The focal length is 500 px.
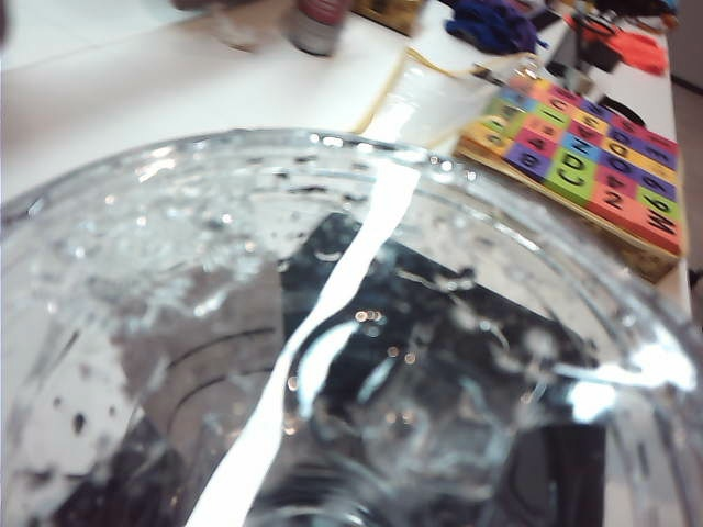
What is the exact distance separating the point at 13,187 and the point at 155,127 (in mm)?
142

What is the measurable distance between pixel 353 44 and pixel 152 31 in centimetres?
29.9

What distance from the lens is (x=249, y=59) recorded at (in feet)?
2.098

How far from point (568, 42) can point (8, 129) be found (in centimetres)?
89.2

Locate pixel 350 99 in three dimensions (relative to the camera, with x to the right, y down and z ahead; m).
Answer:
(-0.013, -0.215, 0.647)

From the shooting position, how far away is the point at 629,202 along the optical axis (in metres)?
0.563

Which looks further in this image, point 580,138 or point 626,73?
point 626,73

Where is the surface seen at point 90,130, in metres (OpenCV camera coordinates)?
(-0.244, -0.122, 0.453)

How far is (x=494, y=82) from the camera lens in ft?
2.663

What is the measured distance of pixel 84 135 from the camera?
445 mm

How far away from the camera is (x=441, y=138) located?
642 mm

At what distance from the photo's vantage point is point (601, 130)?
69.4cm

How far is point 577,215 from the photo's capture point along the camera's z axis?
542 mm

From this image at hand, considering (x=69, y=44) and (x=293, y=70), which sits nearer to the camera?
(x=69, y=44)

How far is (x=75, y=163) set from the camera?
0.418 meters

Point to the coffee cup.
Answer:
(352, 331)

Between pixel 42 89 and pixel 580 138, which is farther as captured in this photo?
pixel 580 138

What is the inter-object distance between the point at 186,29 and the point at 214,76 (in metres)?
0.115
